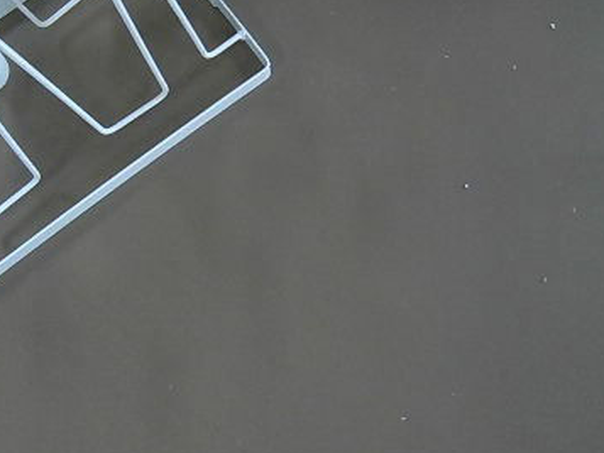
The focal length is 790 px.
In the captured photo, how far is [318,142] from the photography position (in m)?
0.45

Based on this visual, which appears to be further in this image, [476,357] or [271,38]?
[271,38]

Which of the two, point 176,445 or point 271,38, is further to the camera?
point 271,38

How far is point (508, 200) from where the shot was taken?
44.4 centimetres

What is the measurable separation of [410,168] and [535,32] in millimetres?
111

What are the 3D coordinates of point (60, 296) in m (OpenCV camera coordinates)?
(-0.133, 0.039, 0.430)

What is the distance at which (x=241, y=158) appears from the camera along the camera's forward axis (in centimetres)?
44.6

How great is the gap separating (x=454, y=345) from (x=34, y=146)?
0.26 meters

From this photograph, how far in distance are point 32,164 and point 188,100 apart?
0.313 feet

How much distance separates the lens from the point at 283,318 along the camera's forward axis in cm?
43.0

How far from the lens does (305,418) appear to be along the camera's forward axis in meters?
0.42

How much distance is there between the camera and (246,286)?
1.418 feet

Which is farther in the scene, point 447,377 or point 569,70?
point 569,70

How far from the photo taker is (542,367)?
0.43 m

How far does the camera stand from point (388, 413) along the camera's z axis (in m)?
0.42

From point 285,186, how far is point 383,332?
0.318 feet

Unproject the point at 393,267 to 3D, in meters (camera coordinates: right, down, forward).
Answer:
(0.050, 0.023, 0.436)

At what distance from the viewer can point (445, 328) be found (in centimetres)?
43.0

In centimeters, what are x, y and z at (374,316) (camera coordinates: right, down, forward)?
(3.9, 4.9, 43.1)

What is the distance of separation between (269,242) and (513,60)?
0.581 feet

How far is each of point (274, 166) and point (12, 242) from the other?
153mm
